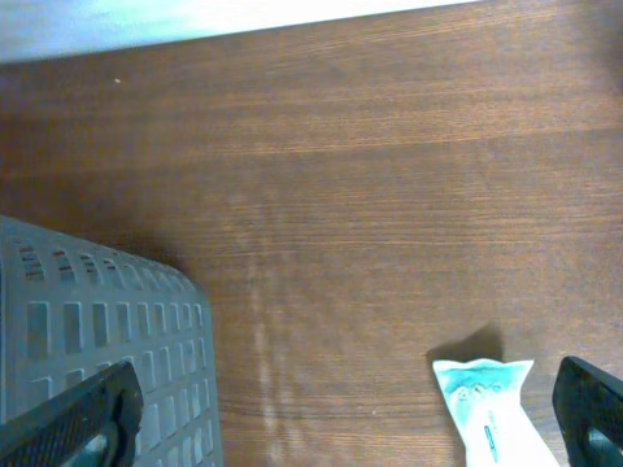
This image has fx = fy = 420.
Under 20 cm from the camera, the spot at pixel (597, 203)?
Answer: No.
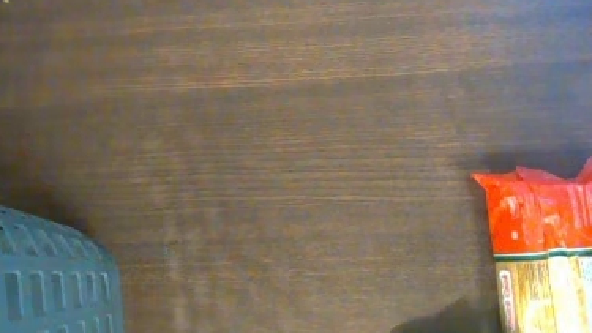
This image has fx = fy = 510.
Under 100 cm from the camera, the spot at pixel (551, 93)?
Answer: Yes.
